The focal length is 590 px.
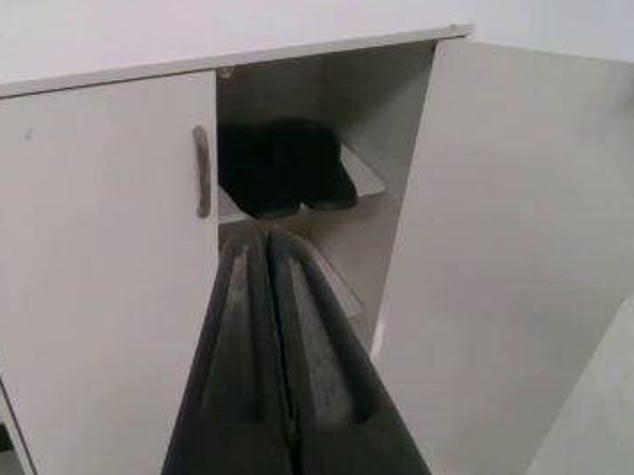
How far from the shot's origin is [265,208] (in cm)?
66.1

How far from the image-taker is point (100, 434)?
68.2cm

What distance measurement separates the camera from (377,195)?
75.0cm

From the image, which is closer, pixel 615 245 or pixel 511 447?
pixel 615 245

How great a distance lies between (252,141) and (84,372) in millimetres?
345

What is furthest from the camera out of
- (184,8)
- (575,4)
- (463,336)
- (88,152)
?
(575,4)

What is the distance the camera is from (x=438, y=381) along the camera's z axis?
0.83m

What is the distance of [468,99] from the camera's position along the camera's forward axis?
0.60 m

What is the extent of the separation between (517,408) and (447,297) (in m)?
0.21

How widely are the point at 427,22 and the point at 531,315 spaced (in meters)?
0.35

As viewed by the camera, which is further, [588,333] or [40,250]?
[588,333]

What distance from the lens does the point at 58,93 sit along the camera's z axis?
0.43 meters

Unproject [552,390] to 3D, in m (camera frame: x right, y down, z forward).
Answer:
(0.287, 0.191, 0.792)

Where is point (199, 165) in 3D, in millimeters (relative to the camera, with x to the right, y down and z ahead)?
(-106, -64, 526)

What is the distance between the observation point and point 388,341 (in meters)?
0.80

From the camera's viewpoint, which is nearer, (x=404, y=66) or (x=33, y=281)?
(x=33, y=281)

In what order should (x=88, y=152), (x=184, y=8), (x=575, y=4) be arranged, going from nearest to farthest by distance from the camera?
1. (x=88, y=152)
2. (x=184, y=8)
3. (x=575, y=4)

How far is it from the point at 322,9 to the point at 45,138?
0.966ft

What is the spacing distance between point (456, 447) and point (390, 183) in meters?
0.43

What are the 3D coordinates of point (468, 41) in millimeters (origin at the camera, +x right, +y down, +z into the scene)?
(131, -174, 574)

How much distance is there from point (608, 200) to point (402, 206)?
0.625 feet

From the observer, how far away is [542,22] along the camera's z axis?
39.38 inches

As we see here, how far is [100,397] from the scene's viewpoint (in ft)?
2.11
